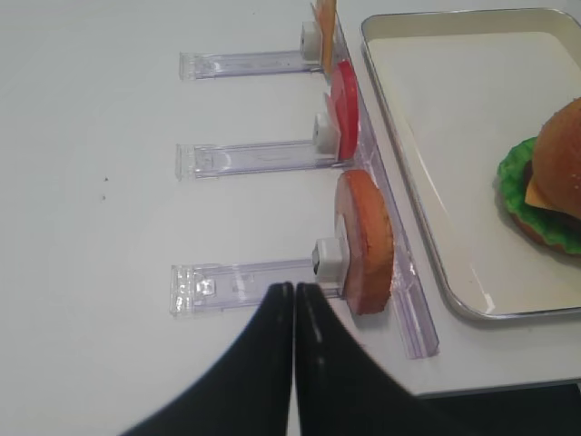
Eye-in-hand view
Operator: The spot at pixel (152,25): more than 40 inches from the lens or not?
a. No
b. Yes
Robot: a. No
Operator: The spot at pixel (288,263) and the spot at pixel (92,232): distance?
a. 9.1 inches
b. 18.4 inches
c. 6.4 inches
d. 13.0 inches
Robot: c. 6.4 inches
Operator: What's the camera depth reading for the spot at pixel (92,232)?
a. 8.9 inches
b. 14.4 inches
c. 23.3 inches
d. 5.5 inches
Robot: b. 14.4 inches
